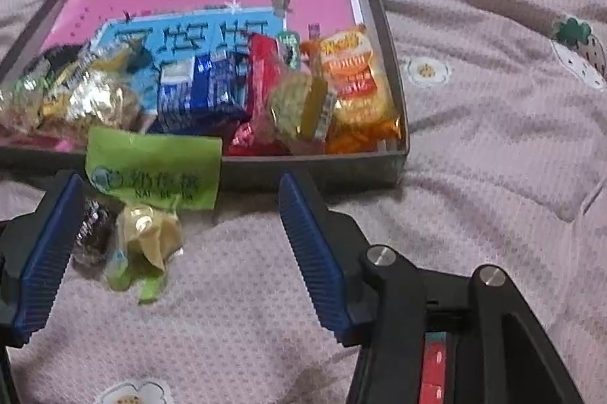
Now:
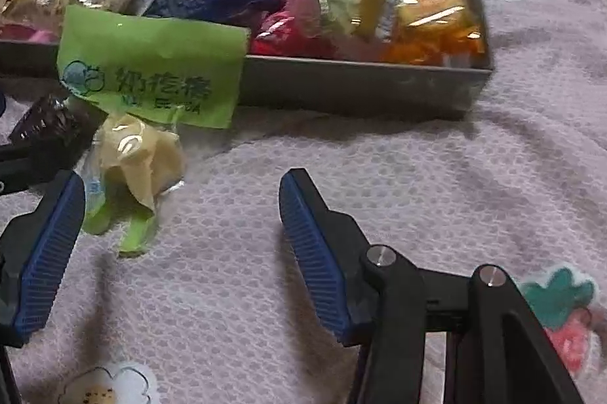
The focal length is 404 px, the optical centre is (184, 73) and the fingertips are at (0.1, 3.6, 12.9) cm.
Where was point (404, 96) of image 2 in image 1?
[341, 177]
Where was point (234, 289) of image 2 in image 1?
[223, 321]
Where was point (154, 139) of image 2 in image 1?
[161, 219]
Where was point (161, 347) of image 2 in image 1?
[172, 364]
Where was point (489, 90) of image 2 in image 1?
[415, 163]
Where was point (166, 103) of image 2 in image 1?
[167, 194]
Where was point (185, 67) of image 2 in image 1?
[180, 167]
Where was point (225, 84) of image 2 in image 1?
[209, 178]
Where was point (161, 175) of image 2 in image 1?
[167, 245]
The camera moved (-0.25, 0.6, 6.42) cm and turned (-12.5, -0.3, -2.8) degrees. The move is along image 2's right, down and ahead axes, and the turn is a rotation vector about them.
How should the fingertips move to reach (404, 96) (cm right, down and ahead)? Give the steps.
Match in image 1: (341, 177)
Lens distortion: too large to triangulate
Depth by eye ≈ 13.8 cm
Right of the camera ≈ 8.4 cm
Down from the camera ≈ 0.9 cm
Offset = (right, down, depth) − fingertips = (8.4, 0.9, 13.8) − (0.1, 3.6, 12.9) = (8.3, -2.7, 0.9) cm
Between the fingers? no
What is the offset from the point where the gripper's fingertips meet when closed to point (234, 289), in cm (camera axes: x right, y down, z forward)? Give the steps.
Match in image 1: (223, 321)
Lens distortion: too large to triangulate
Depth by eye ≈ 12.4 cm
Right of the camera ≈ 1.7 cm
Down from the camera ≈ 7.5 cm
Offset = (right, down, depth) − fingertips = (1.7, 7.5, 12.4) − (0.1, 3.6, 12.9) = (1.6, 3.9, -0.5) cm
Between the fingers? no
